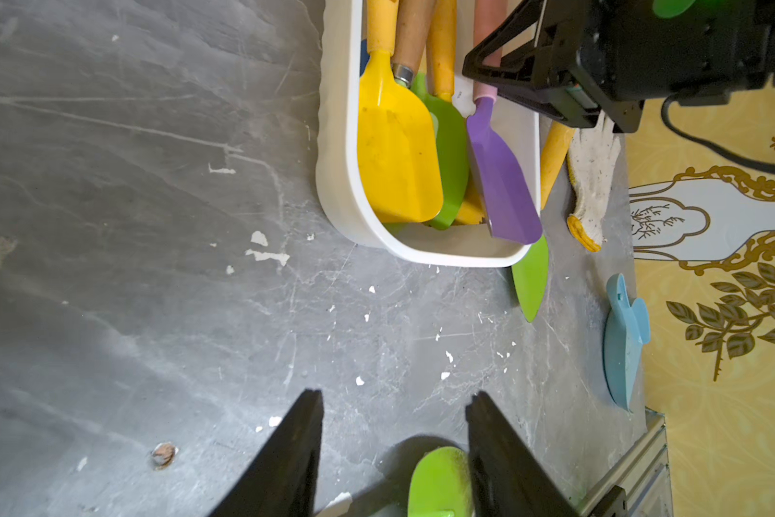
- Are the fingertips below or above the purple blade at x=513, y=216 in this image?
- The fingertips appear below the purple blade at x=513, y=216 in the image.
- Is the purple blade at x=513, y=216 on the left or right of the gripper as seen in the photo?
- With the gripper as reference, the purple blade sits to the right.
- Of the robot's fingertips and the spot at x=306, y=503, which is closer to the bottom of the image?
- The spot at x=306, y=503 is nearer the bottom of the image than the robot's fingertips.
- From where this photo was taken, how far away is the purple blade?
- Seen from the camera, the purple blade lies at a depth of 22.1 cm.
